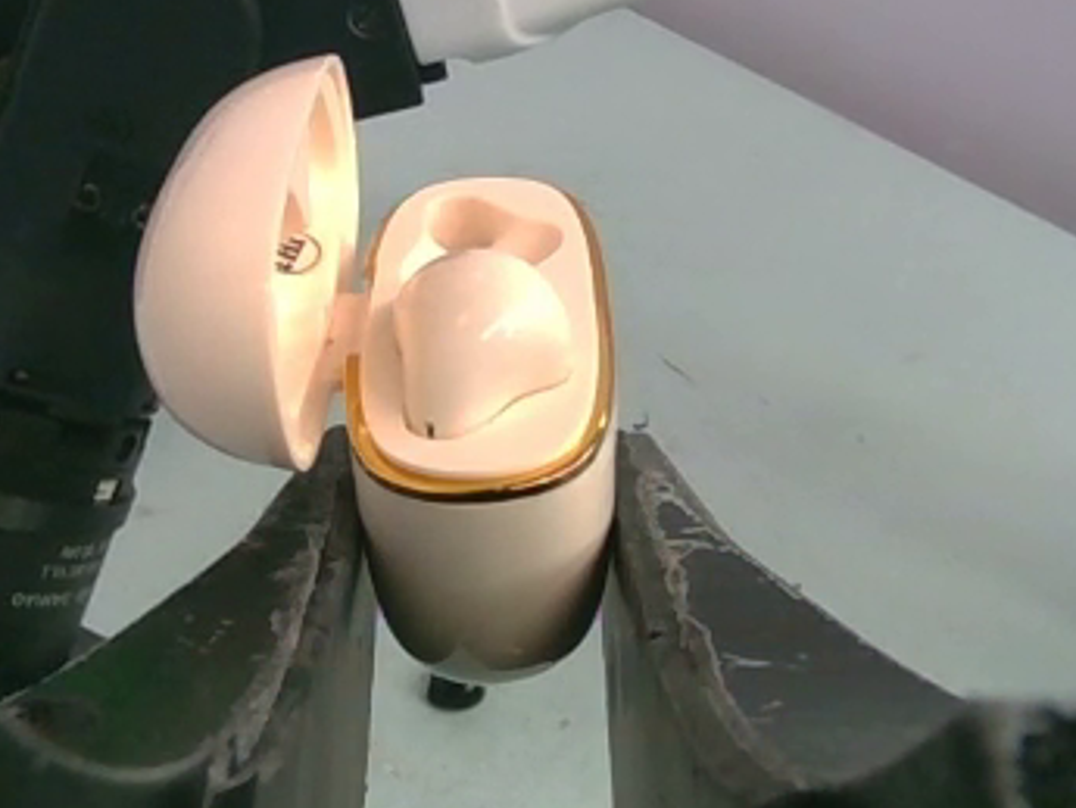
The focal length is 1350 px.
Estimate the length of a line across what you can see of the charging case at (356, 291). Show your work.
True size ≈ 4.8 cm
Endpoints: (194, 131), (607, 539)
Size in the image = √((607 − 194)² + (539 − 131)²) = 581 px
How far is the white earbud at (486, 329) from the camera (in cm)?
11.1
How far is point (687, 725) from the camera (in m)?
0.07
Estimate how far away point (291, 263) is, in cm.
10.9
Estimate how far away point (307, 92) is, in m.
0.12
